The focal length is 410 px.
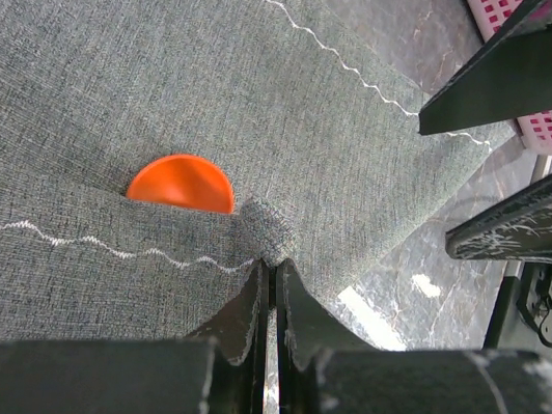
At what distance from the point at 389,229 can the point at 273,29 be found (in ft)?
0.462

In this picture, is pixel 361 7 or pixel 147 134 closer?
pixel 147 134

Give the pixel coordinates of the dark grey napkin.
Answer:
(148, 71)

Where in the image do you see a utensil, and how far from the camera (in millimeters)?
[182,183], 173 millimeters

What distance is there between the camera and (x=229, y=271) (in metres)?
0.175

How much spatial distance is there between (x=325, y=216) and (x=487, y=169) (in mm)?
232

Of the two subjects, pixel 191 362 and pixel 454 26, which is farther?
pixel 454 26

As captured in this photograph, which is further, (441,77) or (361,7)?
(441,77)

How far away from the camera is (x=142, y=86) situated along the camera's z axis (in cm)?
17.9

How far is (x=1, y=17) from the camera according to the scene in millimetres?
147

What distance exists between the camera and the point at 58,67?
0.158 m

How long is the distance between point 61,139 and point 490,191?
1.204 ft

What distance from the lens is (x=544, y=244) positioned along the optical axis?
128mm

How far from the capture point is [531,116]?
1.371 feet

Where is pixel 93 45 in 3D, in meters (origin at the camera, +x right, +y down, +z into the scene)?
(-0.075, -0.066, 0.167)

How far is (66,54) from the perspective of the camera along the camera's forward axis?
0.524ft

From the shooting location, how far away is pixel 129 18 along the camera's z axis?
0.588ft

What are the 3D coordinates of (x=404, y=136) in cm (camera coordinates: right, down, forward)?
(9.5, -5.2, 30.2)

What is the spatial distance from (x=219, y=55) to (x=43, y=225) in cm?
11.8
